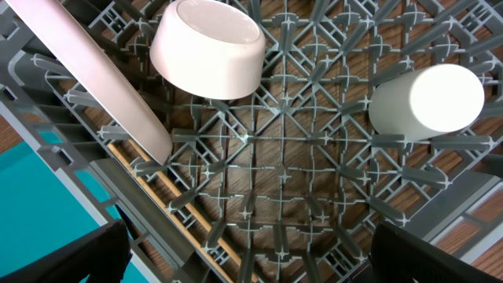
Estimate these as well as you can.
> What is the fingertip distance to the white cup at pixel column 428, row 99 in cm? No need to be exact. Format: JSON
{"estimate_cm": 20}
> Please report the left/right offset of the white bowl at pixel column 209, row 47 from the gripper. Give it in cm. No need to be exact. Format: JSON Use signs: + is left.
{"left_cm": 3}
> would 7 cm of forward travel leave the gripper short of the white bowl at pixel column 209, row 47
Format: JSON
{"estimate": true}
